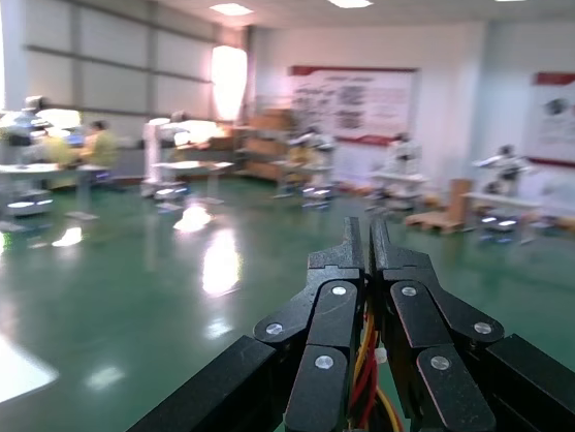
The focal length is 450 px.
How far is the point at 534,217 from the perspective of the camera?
6.727 m

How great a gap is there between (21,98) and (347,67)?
4.854 metres

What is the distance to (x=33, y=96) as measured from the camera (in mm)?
6283

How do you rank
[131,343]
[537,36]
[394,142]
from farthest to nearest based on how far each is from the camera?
[394,142] → [537,36] → [131,343]

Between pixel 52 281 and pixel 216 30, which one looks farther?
pixel 216 30

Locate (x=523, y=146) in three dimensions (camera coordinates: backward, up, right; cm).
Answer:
(-666.8, 108.8, 368.4)

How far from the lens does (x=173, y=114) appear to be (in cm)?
752.5

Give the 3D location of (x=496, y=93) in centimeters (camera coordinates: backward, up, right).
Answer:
(-675.2, 191.1, 326.0)

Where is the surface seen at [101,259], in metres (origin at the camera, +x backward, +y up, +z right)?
(-4.238, -0.401, -1.656)

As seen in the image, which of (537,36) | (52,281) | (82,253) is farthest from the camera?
(537,36)

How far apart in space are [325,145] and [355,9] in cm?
209.9

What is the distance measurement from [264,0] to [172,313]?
5.118 metres

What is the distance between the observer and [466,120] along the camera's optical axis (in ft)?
23.006

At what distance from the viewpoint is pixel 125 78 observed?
23.219ft

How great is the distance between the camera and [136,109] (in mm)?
7287

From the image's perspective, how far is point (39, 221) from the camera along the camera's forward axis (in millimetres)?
5281

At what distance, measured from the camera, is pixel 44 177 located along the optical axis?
5.501 m

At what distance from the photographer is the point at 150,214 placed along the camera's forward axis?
608.3cm

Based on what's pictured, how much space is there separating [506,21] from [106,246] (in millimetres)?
6202

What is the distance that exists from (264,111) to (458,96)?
11.396ft

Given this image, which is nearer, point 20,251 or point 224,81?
point 20,251

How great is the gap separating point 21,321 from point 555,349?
143.85 inches

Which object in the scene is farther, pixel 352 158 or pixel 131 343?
pixel 352 158
